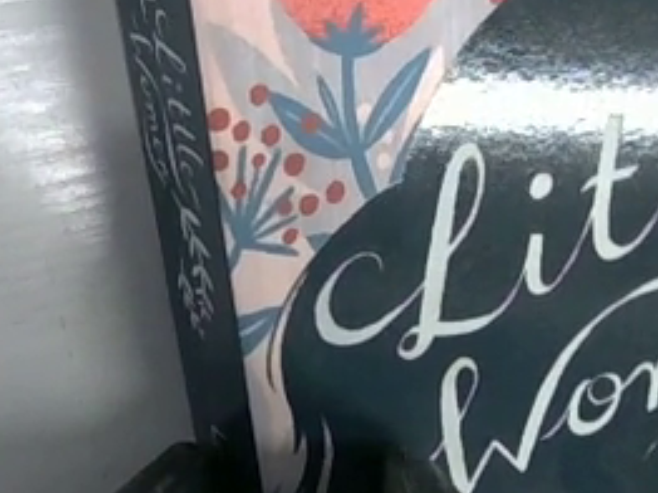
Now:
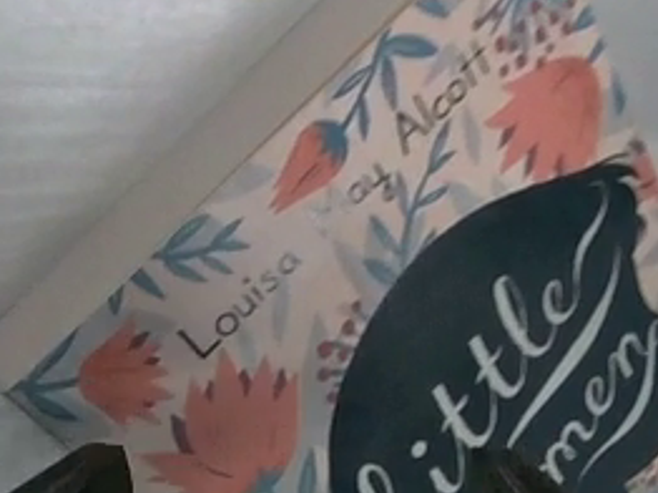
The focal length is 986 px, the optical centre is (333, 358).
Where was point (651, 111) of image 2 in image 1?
out of view
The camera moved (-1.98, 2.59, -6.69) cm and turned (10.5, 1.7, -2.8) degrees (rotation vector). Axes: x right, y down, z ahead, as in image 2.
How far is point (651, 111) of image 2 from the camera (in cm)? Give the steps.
In image 1: out of view, so can't triangulate
Depth ≈ 25.1 cm
